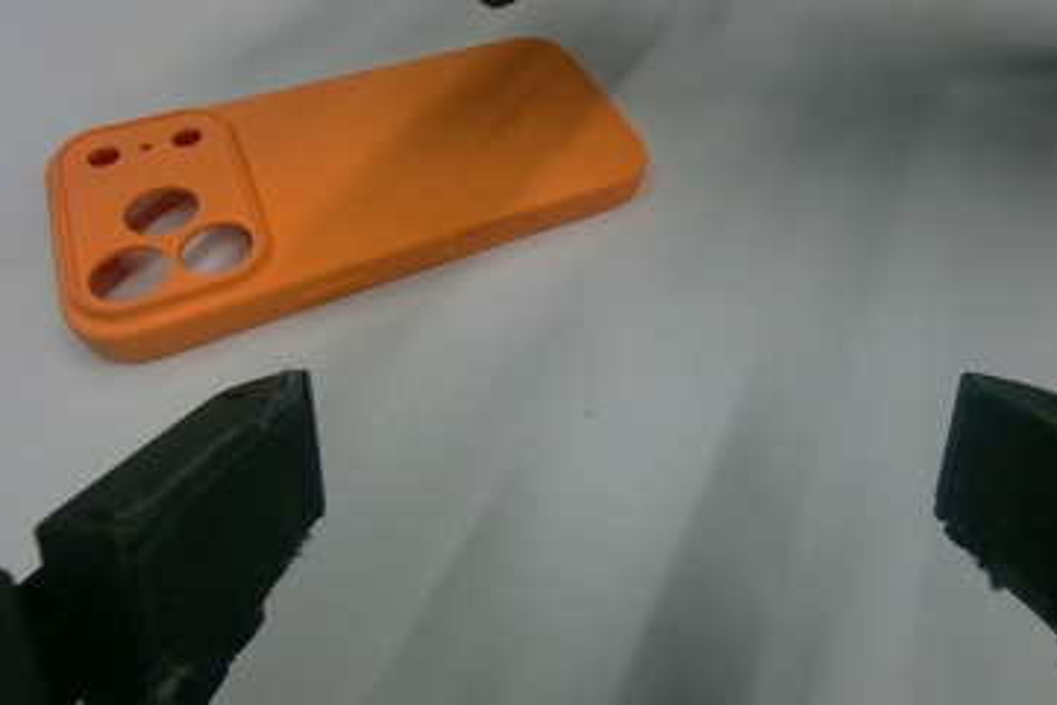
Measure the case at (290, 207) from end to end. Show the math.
Real size ≈ 15.2 cm
Edge pixels: (56, 258), (636, 133)
Apparent size = √((636 - 56)² + (258 - 133)²) = 593 px
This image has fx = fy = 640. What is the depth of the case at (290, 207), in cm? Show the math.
Distance from the camera = focal length · real size / apparent size = 640 · 15.2 / 593 = 16.4 cm
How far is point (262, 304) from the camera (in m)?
0.150
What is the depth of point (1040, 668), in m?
0.128
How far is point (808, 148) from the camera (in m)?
0.209
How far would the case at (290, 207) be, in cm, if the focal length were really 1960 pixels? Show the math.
Distance from the camera = focal length · real size / apparent size = 1960 · 15.2 / 593 = 50.2 cm
